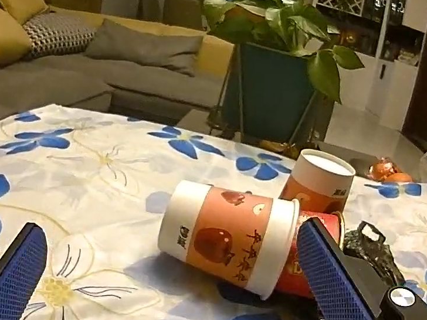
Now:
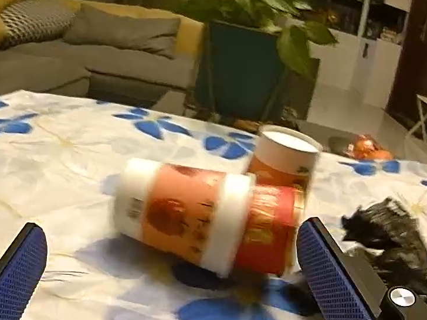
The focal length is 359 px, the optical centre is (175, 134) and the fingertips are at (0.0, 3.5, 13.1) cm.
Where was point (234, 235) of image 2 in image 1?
[281, 257]
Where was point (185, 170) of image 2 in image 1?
[233, 193]
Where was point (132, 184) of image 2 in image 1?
[184, 210]
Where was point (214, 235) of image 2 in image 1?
[262, 257]
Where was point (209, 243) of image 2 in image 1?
[254, 269]
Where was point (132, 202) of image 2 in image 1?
[182, 229]
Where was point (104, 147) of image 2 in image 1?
[142, 165]
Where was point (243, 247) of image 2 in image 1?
[289, 268]
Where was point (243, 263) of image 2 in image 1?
[285, 287]
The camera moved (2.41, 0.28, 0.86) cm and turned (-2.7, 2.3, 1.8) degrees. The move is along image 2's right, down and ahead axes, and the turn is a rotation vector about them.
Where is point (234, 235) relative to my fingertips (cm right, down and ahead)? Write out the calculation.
Match in image 1: (281, 257)
Lens distortion: too large to triangulate
Estimated depth ≈ 19.3 cm
Right of the camera ≈ 3.3 cm
Down from the camera ≈ 5.7 cm
Offset = (right, down, depth) − fingertips = (3.3, 5.7, 19.3) − (0.0, 3.5, 13.1) = (3.3, 2.2, 6.2) cm
Between the fingers? no
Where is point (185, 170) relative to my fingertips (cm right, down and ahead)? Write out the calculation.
Match in image 1: (233, 193)
Lens distortion: small
Corrected for the turn = (233, 193) rotated by (2.7, -2.3, -1.8) degrees = (220, 174)
Disparity in x = 220 − 185 = 35 px
Pixels from centre = 220 − 175 = 45 px
Depth = (focal length × move right − pixels from centre × move ahead) ÷ disparity = (359 × 2.41 − 45 × 0.86) ÷ 35 = (865.19 − 38.7) ÷ 35 = 826.49 ÷ 35 = 23.6 cm
Right of the camera = (x − centre x) × depth ÷ focal length = (185 − 175) × 23.6 ÷ 359 = 0.7 cm
Down from the camera = (y − centre y) × depth ÷ focal length = (170 − 134) × 23.6 ÷ 359 = 2.4 cm
Offset = (right, down, depth) − fingertips = (0.7, 2.4, 23.6) − (0.0, 3.5, 13.1) = (0.7, -1.1, 10.5) cm
Between the fingers? no
